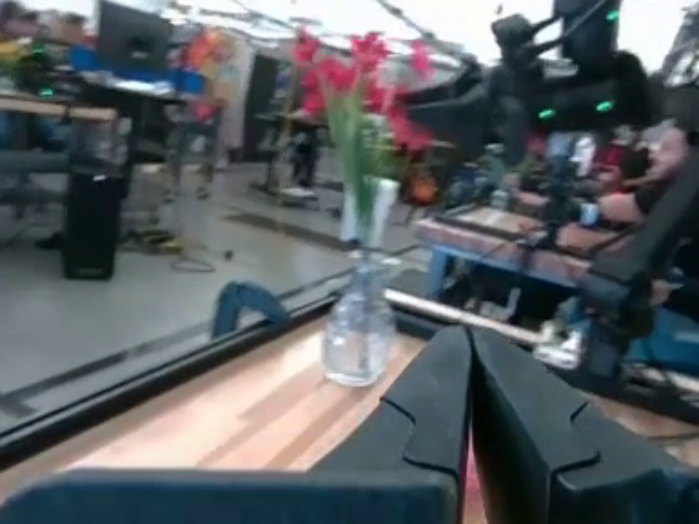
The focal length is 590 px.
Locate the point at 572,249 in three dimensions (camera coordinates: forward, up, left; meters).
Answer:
(1.741, 0.039, -0.687)

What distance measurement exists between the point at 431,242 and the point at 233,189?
416.5 cm

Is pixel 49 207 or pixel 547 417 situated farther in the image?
pixel 49 207

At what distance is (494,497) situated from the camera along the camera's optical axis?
0.272ft

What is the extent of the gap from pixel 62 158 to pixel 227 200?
2.133 meters

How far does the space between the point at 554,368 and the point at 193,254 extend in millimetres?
3794

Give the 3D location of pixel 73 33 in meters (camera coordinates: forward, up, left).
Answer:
(4.109, 1.521, 1.814)

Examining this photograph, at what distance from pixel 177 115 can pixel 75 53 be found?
79.1 centimetres

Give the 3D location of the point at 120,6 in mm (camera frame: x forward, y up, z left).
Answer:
(4022, 1681, 1484)

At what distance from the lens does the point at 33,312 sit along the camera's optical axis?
2.890 meters

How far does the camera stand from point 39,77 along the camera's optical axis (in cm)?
364.4

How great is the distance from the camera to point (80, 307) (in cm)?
306.9

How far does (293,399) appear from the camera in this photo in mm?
565

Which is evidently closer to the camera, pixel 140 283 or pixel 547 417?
pixel 547 417

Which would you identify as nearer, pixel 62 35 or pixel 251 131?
pixel 62 35

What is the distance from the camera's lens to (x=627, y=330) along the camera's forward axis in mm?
683

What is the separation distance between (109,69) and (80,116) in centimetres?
59.8

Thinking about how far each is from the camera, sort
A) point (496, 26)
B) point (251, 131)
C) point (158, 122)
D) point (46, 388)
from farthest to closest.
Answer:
point (251, 131), point (158, 122), point (46, 388), point (496, 26)

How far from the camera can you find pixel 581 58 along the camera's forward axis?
21.06 inches

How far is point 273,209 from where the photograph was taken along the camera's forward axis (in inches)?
226.18

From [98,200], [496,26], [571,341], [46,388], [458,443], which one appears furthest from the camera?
[98,200]

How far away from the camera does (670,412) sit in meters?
0.668

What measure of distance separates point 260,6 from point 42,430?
17.684 ft
